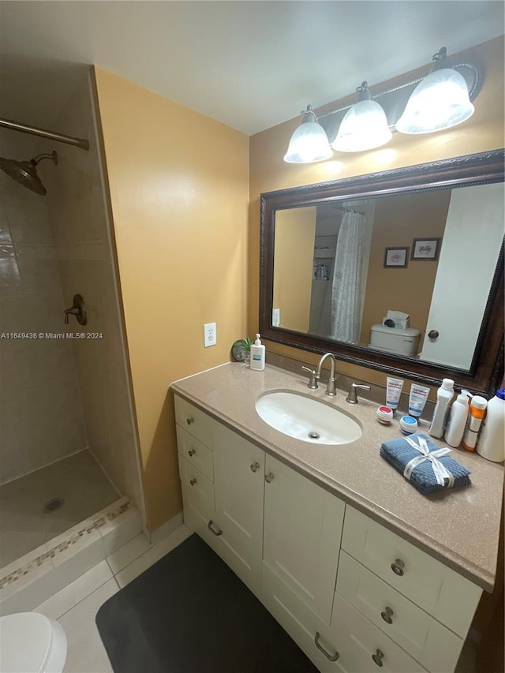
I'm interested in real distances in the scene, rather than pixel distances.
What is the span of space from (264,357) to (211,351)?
295 millimetres

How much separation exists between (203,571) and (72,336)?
1.58 metres

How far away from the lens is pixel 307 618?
1003 mm

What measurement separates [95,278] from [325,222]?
1098mm

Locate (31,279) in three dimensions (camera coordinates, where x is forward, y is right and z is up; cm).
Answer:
(166, -133, 34)

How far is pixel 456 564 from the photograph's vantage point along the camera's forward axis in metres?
0.59

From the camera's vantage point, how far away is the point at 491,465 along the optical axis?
33.3 inches

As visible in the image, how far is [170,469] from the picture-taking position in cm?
149

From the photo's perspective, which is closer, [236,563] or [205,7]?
[205,7]

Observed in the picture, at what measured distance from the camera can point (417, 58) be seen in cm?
90

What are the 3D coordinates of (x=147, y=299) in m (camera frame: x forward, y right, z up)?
(1.20, -0.46, 0.16)

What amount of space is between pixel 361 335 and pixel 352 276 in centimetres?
26

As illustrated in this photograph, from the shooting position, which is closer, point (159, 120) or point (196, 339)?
point (159, 120)

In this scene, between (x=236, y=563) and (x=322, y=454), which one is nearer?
(x=322, y=454)

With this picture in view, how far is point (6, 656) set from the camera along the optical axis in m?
0.81

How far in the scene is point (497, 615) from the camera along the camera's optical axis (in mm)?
920

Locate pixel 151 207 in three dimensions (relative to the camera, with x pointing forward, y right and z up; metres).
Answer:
(1.14, -0.42, 0.53)

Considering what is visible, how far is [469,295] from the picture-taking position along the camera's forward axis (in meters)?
0.93

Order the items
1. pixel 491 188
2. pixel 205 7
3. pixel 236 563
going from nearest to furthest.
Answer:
pixel 205 7 → pixel 491 188 → pixel 236 563

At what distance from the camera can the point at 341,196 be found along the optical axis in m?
1.17

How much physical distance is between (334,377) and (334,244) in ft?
1.98

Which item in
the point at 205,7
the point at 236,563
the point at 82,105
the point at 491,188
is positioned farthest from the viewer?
the point at 236,563

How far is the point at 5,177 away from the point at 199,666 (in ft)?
8.02
